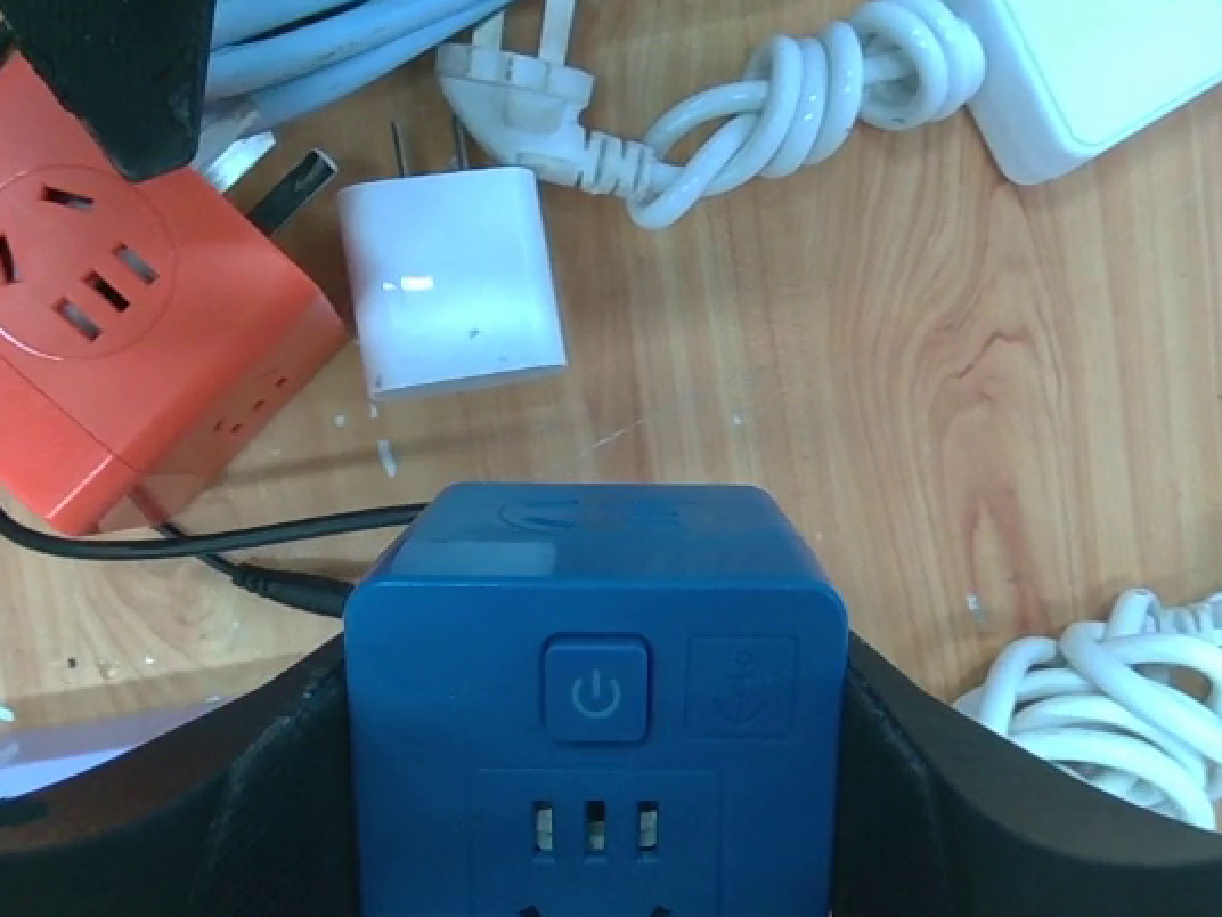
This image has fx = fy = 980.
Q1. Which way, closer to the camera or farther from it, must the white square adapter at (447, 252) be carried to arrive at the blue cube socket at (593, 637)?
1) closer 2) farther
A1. 1) closer

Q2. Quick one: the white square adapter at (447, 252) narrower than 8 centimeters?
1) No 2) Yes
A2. 2) Yes

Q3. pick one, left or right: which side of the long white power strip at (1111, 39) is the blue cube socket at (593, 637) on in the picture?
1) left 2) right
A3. 1) left

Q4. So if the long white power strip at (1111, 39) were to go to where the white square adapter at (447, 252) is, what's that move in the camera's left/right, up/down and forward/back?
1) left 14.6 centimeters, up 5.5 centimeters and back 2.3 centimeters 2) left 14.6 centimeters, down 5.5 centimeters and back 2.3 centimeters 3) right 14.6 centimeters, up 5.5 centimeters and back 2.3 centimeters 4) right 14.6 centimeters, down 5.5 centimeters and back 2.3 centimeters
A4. 2) left 14.6 centimeters, down 5.5 centimeters and back 2.3 centimeters

